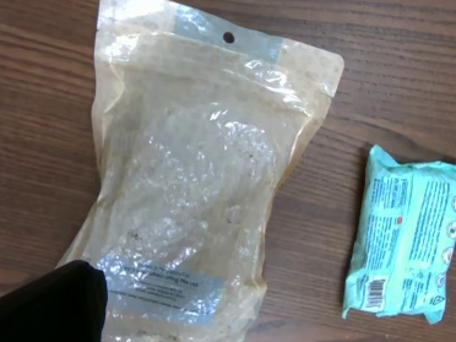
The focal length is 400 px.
Operator: From the camera's view, the teal packet at <416, 191> is on which side of the tan pouch: left or right?
[A] right [B] left
Robot: A
Operator: In the camera image, which side of the tan pouch, left or right, is the one farther from the gripper?
[A] right [B] left
Robot: B
Operator: Cropping away the lower part of the picture bit by bit, which of the tan pouch or the teal packet at <416, 191> is the last to remain?
[A] the tan pouch [B] the teal packet
Robot: A
Operator: Of right or left, which half of the picture contains the teal packet at <416, 191>?
[A] left [B] right
Robot: B
